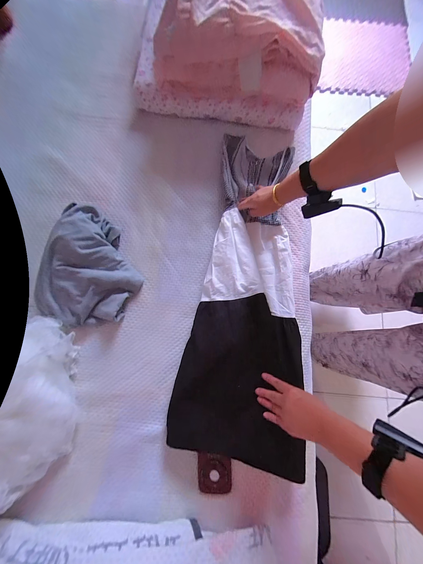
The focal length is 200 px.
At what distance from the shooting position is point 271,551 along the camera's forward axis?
0.450 m

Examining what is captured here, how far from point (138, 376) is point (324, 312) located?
0.944m

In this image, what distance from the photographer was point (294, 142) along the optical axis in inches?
27.29

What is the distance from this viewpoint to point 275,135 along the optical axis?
690 mm

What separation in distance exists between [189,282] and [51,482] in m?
0.585

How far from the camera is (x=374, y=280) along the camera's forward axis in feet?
1.692

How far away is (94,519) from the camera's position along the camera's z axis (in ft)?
1.543

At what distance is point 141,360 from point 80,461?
273 mm

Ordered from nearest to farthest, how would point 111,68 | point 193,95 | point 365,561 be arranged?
point 193,95 < point 111,68 < point 365,561

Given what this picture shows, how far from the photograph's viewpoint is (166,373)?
55.3cm

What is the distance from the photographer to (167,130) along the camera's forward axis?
0.713 metres

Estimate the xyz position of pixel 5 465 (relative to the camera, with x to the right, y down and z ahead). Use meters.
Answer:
(-0.418, 0.372, 0.413)

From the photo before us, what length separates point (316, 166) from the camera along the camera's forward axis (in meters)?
0.368

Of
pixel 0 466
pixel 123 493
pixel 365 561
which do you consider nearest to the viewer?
pixel 0 466

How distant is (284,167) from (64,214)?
64.9 cm

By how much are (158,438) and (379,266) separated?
2.327 ft

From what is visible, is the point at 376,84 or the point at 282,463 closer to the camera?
the point at 282,463

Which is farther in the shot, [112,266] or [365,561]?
[365,561]

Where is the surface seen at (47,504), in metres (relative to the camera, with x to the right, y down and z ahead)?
(-0.384, 0.518, 0.474)

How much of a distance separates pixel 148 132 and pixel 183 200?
30.7cm

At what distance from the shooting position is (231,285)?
52.4cm

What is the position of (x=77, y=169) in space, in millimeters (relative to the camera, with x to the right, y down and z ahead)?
(-433, -364, 655)

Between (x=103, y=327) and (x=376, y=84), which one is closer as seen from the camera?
(x=103, y=327)
